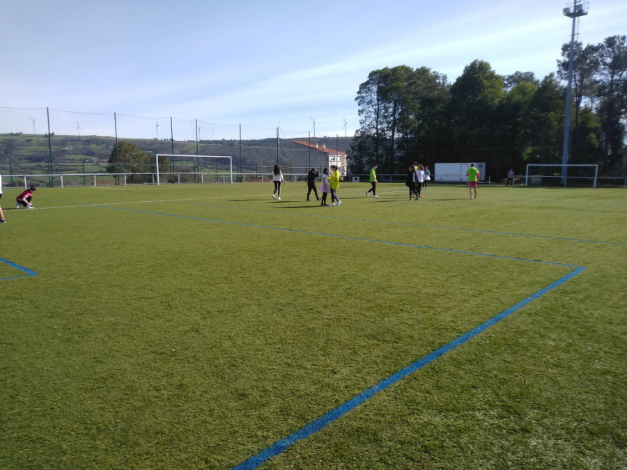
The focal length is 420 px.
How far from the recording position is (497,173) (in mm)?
44250

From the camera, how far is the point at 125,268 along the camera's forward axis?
662 centimetres

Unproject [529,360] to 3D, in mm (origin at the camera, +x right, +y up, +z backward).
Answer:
(1809, -1052, -3496)

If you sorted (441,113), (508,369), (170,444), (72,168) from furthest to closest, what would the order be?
(441,113)
(72,168)
(508,369)
(170,444)

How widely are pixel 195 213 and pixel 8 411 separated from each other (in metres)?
12.2

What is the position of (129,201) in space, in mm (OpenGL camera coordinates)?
(-8655, 1571, -19578)

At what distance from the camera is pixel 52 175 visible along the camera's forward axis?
1297 inches

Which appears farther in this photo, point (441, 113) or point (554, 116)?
point (441, 113)

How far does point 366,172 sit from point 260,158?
1401 centimetres

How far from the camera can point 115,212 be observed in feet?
49.6

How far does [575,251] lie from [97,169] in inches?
1479

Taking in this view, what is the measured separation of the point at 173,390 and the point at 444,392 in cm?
196

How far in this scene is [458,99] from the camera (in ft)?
167

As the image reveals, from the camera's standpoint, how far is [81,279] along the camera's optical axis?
5.96m

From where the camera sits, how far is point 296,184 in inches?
1567

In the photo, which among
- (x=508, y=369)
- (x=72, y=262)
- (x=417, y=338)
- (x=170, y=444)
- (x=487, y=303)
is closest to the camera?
(x=170, y=444)

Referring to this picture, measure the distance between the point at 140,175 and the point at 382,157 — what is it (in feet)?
98.2

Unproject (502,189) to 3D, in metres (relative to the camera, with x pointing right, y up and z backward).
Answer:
(14.12, 3.38, -31.11)

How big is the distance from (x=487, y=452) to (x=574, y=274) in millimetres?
4886

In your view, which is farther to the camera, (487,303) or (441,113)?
(441,113)

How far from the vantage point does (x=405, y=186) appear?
35000 millimetres

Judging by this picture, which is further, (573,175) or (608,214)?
(573,175)

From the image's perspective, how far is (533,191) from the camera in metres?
28.4
